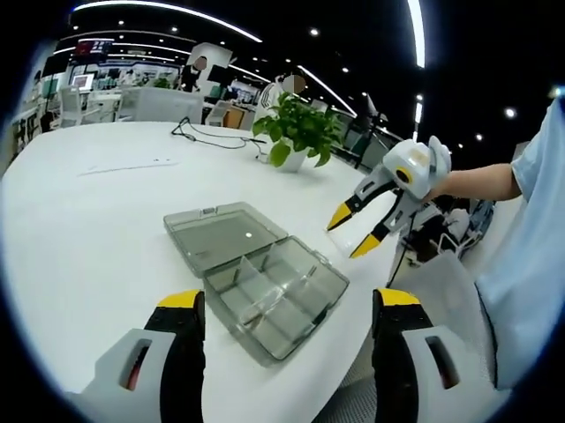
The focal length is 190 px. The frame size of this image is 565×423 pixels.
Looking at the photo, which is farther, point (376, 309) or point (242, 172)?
point (242, 172)

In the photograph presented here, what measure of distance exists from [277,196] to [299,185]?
0.18 meters

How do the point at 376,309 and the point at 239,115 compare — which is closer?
the point at 376,309

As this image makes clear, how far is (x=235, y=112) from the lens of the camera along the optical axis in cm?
379.6

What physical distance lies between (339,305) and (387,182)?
0.20m

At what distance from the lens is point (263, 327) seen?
0.18 meters

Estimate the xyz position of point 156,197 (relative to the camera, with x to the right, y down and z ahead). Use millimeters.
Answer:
(-248, -25, 291)

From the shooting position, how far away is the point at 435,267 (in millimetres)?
263

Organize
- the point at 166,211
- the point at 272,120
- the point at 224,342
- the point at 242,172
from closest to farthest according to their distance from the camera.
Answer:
the point at 224,342 → the point at 166,211 → the point at 242,172 → the point at 272,120

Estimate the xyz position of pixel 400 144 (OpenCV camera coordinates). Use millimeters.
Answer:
(141, -82, 191)

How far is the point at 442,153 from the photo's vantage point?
0.16m

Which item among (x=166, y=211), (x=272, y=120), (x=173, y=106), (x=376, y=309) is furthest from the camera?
(x=173, y=106)

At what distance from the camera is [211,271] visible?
18.1cm

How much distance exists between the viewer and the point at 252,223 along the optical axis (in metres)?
0.31

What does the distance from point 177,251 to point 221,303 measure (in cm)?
12.0

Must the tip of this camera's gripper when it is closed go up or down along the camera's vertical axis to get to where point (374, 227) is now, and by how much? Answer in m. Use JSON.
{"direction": "up", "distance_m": 0.034}

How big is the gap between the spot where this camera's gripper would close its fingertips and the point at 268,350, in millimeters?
63

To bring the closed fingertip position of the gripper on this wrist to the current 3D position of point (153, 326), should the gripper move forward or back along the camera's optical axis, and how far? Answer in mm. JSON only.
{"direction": "back", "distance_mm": 58}

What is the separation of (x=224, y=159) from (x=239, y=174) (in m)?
0.10

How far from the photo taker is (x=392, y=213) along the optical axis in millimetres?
233

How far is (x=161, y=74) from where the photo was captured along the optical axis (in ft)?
10.74

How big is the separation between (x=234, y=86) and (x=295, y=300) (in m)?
5.90

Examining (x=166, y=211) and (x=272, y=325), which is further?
(x=166, y=211)

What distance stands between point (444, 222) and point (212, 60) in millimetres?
6189

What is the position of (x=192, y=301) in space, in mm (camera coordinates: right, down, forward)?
(-53, 51, 86)

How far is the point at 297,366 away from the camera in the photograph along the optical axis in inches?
6.01

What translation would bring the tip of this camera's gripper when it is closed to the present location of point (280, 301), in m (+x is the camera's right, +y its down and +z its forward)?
(-0.013, 0.062, 0.111)
